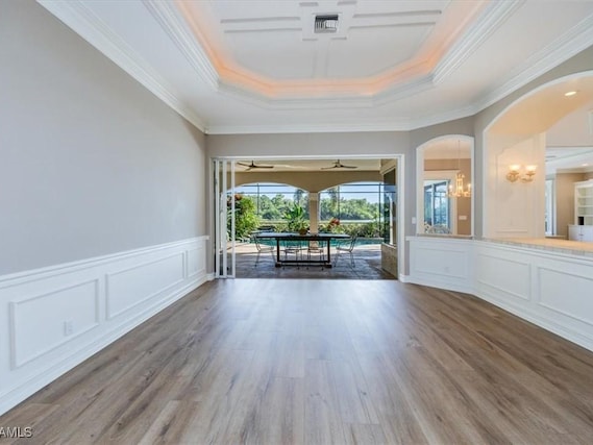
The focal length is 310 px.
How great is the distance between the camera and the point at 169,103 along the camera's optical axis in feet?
14.5

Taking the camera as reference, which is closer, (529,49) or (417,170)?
(529,49)

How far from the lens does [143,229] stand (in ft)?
12.3

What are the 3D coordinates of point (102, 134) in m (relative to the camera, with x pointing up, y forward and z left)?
(0.85, 3.02, 1.88)

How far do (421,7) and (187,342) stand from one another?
4.08m

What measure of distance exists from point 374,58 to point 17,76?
3.75 metres

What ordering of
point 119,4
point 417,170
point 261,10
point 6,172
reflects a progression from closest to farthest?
1. point 6,172
2. point 119,4
3. point 261,10
4. point 417,170

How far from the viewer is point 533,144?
4.81m

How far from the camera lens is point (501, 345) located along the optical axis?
10.1 feet

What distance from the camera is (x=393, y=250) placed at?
676cm

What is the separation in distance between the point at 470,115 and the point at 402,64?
1.63 m

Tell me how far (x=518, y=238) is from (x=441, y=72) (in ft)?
8.68

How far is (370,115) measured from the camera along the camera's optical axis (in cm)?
550

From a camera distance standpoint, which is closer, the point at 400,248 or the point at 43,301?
the point at 43,301

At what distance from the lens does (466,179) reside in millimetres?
8665

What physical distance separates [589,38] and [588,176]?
31.7 ft

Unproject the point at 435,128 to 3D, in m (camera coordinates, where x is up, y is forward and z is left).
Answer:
(1.64, 5.51, -2.42)

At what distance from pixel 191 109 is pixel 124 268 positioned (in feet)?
9.65

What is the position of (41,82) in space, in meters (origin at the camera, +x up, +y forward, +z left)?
(1.04, 2.32, 1.90)

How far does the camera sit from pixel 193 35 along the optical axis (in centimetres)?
331

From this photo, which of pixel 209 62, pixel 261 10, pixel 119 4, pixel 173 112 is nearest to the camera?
pixel 119 4

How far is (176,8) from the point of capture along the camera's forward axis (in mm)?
2895

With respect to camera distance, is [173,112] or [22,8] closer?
[22,8]
